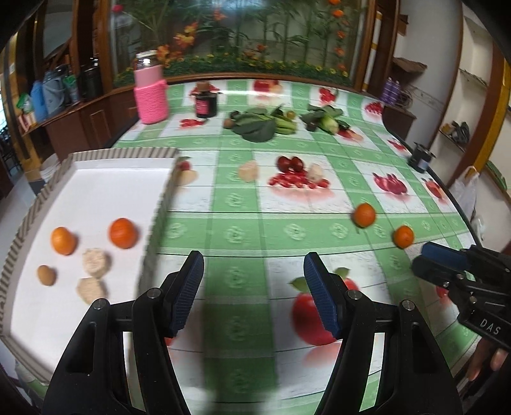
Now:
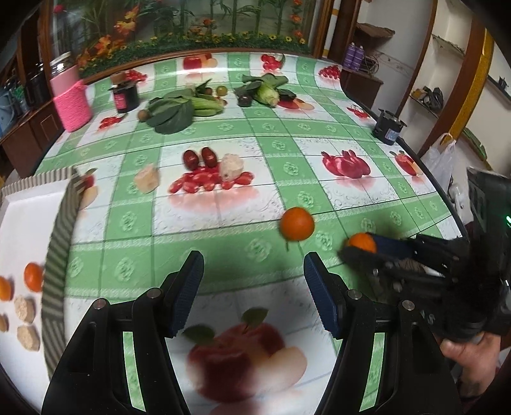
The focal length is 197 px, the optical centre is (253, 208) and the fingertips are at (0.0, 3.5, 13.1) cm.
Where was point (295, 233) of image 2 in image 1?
[365, 220]
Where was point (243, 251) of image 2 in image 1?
[329, 230]
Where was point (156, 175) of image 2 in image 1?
[256, 170]
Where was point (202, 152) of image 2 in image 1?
[293, 160]
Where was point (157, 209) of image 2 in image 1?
[260, 194]
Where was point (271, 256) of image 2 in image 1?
[348, 235]
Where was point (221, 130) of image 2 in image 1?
[298, 147]
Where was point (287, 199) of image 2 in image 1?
[354, 201]
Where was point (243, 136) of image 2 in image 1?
[316, 154]
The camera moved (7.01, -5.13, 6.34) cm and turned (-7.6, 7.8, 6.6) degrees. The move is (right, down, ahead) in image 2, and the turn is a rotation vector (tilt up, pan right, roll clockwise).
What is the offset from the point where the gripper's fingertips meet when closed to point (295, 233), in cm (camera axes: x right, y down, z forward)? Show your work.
Same point in image 1: (365, 220)
Lens distortion: large, but it mostly cancels out here
With the camera's turn undone = (365, 220) rotated by (7.6, -7.8, -6.6) degrees = (331, 183)
Parallax in y = 183 − 233 = -50 px
Pixels from centre = 183 − 208 = -25 px
Depth = (focal length × move down − pixels from centre × move ahead) ÷ parallax = (197 × (-5.13) − (-25) × 6.34) ÷ (-50) = (-1010.61 − (-158.5)) ÷ (-50) = -852.11 ÷ (-50) = 17.0 cm
Right of the camera = (x − centre x) × depth ÷ focal length = (295 − 253) × 17.0 ÷ 197 = 3.6 cm
Down from the camera = (y − centre y) × depth ÷ focal length = (233 − 208) × 17.0 ÷ 197 = 2.2 cm
Offset = (right, down, depth) − fingertips = (3.6, 2.2, 17.0) − (0.0, 3.5, 13.1) = (3.6, -1.3, 3.9) cm
Between the fingers? no
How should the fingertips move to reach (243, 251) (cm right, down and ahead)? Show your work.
Same point in image 1: (329, 230)
Lens distortion: too large to triangulate
Estimated depth ≈ 17.1 cm
Right of the camera = (x − centre x) × depth ÷ focal length = (243 − 253) × 17.1 ÷ 197 = -0.9 cm
Down from the camera = (y − centre y) × depth ÷ focal length = (251 − 208) × 17.1 ÷ 197 = 3.7 cm
Offset = (right, down, depth) − fingertips = (-0.9, 3.7, 17.1) − (0.0, 3.5, 13.1) = (-0.9, 0.2, 4.0) cm
Between the fingers? no
